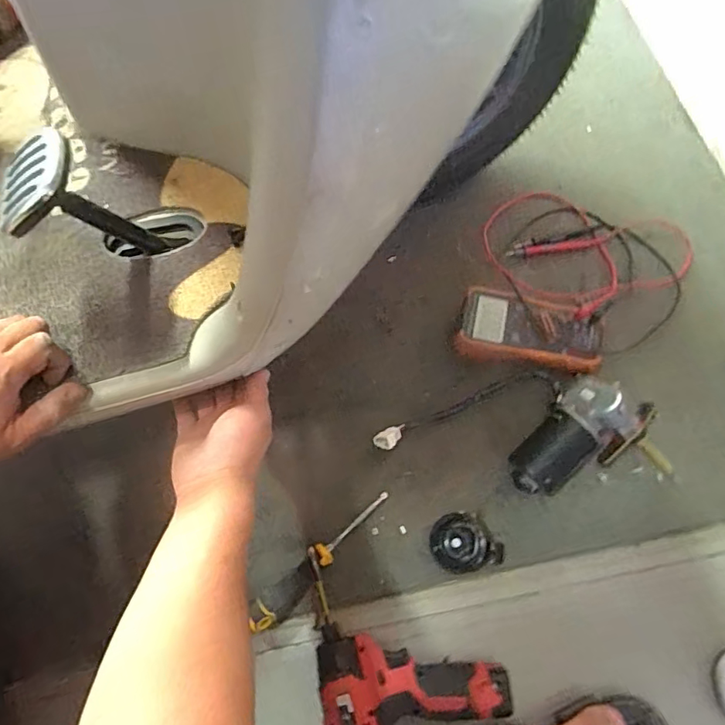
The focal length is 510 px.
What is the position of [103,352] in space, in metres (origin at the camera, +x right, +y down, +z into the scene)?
(-0.223, -0.008, 0.442)

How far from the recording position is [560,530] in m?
0.591

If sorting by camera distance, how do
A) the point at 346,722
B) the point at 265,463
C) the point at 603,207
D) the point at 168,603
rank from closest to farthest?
1. the point at 168,603
2. the point at 346,722
3. the point at 265,463
4. the point at 603,207

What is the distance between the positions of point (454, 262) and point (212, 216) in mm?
368

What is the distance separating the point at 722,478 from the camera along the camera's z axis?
1.998 ft

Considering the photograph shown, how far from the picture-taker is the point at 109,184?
524 mm

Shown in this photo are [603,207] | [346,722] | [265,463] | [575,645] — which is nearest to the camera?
[346,722]

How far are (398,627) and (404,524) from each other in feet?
0.363

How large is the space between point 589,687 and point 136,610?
1.524 feet

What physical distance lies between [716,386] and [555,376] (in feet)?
0.692

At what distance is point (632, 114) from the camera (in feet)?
2.698

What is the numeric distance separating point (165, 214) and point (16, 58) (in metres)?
0.310

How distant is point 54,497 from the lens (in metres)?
0.652

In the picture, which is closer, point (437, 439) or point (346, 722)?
point (346, 722)

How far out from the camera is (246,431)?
0.429m

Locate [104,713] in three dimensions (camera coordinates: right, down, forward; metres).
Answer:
(-0.144, 0.195, 0.281)

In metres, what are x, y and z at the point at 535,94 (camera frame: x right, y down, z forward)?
(0.220, -0.341, 0.666)

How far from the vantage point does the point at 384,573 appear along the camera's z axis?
576mm

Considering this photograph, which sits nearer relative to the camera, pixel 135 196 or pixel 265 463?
pixel 135 196

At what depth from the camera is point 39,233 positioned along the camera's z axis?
19.52 inches

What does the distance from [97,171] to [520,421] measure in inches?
21.29

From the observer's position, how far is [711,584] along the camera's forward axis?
56.5 cm

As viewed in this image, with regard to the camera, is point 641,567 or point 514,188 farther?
point 514,188
